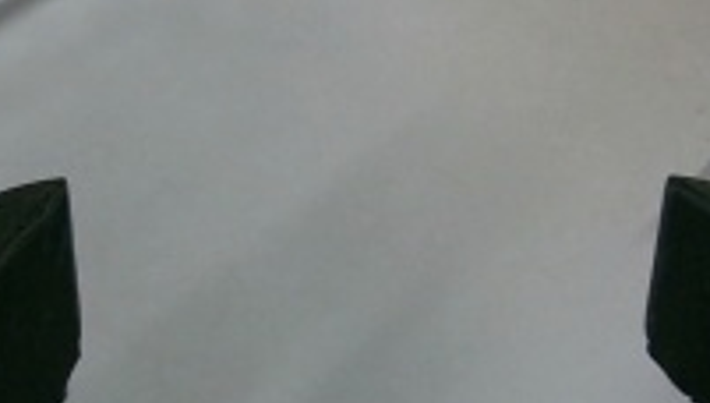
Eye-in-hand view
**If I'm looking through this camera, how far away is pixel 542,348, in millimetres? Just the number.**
188

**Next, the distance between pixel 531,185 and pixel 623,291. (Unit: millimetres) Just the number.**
34

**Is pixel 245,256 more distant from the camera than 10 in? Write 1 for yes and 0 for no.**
0

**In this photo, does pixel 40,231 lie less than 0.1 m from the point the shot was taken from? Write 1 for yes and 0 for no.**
1

